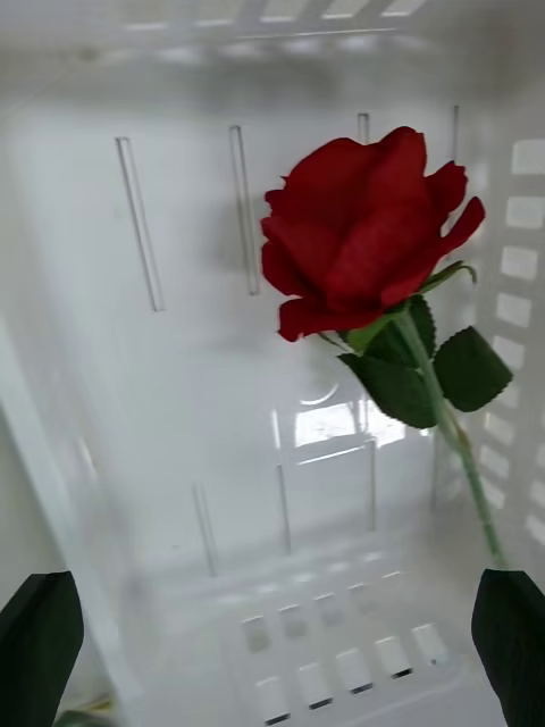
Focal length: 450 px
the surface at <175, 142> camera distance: 18.7 centimetres
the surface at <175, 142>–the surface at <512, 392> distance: 22.0 centimetres
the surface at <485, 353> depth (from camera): 19.8 centimetres
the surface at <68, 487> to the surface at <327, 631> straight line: 19.3 centimetres
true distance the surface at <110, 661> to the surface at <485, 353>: 25.7 centimetres
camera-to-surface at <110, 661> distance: 24.7 centimetres
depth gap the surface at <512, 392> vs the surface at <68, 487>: 4.8 centimetres
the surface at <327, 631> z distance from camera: 28.7 centimetres
